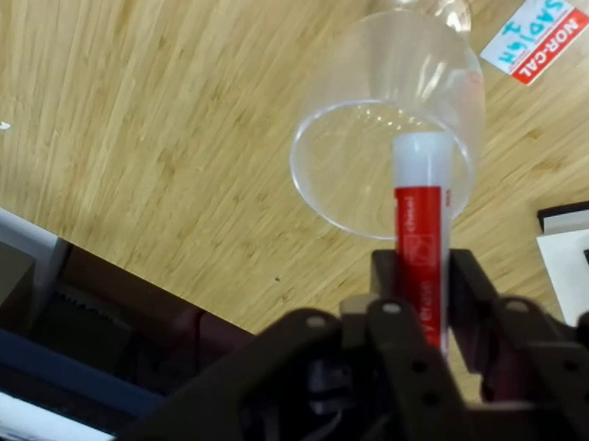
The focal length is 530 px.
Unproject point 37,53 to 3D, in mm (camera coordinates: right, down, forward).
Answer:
(-191, -125, 412)

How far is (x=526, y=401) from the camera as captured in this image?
10.2 cm

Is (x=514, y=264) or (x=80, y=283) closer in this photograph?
(x=514, y=264)

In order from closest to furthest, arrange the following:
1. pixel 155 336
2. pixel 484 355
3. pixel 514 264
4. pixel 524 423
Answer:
1. pixel 524 423
2. pixel 484 355
3. pixel 514 264
4. pixel 155 336

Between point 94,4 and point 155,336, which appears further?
point 155,336

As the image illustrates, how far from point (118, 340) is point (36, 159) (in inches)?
28.30

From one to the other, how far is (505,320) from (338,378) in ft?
0.134

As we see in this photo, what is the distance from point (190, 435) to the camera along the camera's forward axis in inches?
3.45

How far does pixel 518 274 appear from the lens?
1.486ft

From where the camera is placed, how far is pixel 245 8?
33.8 cm

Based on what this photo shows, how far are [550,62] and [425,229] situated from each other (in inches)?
8.70

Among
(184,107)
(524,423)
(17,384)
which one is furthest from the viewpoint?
(17,384)

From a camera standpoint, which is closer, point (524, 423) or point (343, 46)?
point (524, 423)

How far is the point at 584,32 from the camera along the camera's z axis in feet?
0.969

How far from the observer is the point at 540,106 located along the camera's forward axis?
33.6cm

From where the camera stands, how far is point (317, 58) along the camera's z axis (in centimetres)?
35.0

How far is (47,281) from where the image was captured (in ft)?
2.963

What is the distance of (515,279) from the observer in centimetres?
45.8

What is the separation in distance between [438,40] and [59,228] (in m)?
0.475

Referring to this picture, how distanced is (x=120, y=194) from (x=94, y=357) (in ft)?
2.327

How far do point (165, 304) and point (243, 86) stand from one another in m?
0.718

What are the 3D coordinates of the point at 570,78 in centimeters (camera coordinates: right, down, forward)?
(16.9, -8.7, 31.7)

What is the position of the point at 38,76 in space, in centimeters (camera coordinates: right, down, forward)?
(-19.9, -11.2, 42.9)
